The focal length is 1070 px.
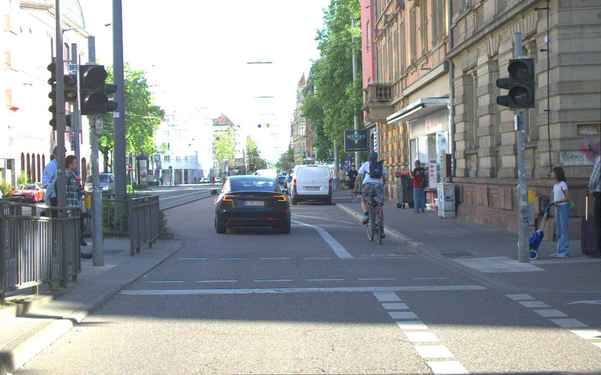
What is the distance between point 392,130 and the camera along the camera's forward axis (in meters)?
54.6

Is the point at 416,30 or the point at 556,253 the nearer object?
the point at 556,253

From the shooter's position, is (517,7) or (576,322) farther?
(517,7)

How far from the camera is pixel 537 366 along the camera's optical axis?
309 inches

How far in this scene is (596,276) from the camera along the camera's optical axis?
45.8 ft

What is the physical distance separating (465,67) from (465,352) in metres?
23.5

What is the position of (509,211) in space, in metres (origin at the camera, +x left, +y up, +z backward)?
(-4.88, -0.63, -24.77)

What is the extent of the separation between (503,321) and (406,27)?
1452 inches

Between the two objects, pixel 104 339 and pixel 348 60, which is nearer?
pixel 104 339

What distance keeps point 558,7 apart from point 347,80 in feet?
160

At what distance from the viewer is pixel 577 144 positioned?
1976 centimetres

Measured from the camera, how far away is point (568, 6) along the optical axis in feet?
64.8

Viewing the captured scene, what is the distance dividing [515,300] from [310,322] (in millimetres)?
2711

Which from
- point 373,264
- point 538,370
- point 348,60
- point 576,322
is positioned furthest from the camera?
point 348,60

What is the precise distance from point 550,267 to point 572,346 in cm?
682

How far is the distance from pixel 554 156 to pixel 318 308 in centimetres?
1114

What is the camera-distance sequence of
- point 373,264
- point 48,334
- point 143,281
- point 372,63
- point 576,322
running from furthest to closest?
point 372,63 → point 373,264 → point 143,281 → point 576,322 → point 48,334

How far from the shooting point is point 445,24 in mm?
35076

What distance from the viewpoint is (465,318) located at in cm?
1036

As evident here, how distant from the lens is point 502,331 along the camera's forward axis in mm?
9573

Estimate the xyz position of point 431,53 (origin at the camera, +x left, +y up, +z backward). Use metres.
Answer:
(-4.74, 4.62, -38.25)

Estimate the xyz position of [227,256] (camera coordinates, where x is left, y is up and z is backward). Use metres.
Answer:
(1.25, -1.27, -18.75)

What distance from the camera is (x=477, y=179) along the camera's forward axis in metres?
29.0
